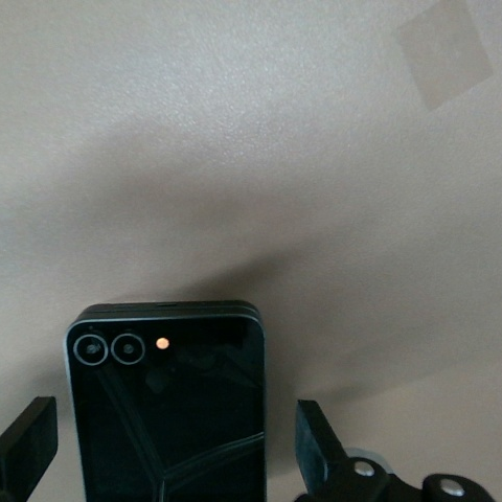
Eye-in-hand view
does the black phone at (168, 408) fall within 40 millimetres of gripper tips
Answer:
yes
